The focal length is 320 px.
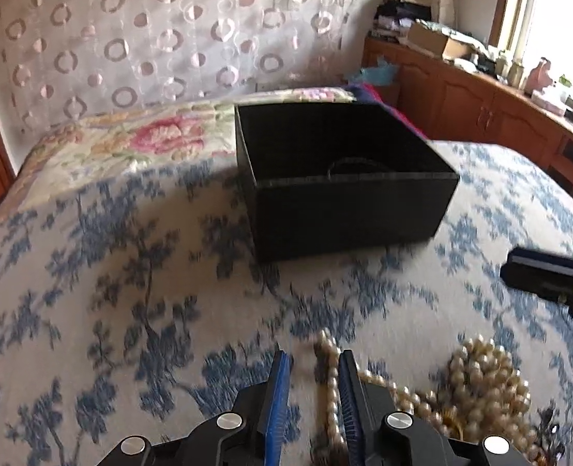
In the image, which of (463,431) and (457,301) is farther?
(457,301)

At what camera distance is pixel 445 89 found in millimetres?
1418

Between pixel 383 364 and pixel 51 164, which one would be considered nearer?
pixel 383 364

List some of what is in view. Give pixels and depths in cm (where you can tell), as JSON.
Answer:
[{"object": "open black box", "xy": [346, 183], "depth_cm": 16.3}, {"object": "blue-flowered bedspread", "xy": [108, 317], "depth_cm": 16.0}, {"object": "patterned curtain", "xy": [170, 17]}, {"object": "pearl strand", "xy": [333, 386]}]

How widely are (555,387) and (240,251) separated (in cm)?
22.0

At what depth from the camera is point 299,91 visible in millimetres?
1322

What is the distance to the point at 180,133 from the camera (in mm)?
1017

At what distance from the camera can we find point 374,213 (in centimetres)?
18.2

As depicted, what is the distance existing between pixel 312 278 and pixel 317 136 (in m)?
0.14

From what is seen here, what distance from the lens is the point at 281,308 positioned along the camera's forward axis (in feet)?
0.55

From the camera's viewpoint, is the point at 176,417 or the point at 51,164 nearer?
the point at 176,417

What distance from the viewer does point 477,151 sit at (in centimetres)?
35.0

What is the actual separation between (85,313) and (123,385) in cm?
5.8

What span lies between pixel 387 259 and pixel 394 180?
2.21 inches

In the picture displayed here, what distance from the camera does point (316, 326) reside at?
161mm

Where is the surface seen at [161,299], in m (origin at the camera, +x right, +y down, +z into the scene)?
(-0.073, 0.036, 0.171)

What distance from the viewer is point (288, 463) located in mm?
108

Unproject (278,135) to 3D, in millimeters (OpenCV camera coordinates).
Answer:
(-8, -83, 260)
